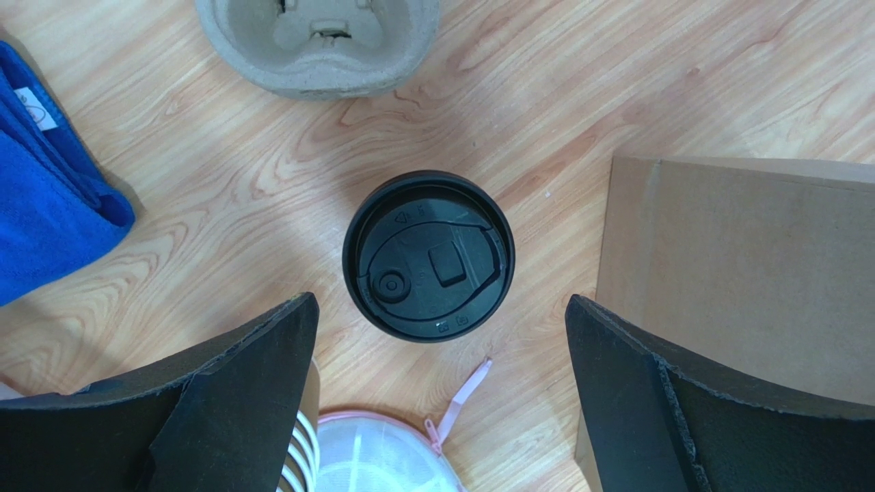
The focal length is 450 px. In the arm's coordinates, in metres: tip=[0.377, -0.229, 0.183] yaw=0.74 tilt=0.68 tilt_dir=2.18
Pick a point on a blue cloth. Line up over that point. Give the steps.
Blue cloth: at (46, 195)
Going straight down, the gripper lands at: (428, 262)
Offset right in the image ~ -0.216 m
Offset up in the image ~ 0.026 m
Image right, in the arm's axes = (cos(yaw), sin(yaw)) = (cos(0.74), sin(0.74)) = (0.738, 0.674)
Image up, in the arm's axes = (-sin(yaw), cos(yaw)) = (-0.674, 0.738)
Move = offset right * image right + offset up * image up = -0.216 * (0.738, 0.674) + 0.026 * (-0.674, 0.738) = (-0.177, -0.126) m
New position = tip + move = (0.377, -0.229) + (-0.177, -0.126) = (0.200, -0.355) m
Distance to move = sqrt((-0.177)**2 + (-0.126)**2) = 0.217 m
Lined up before moving (within 0.02 m)? 0.217 >= 0.02, so no
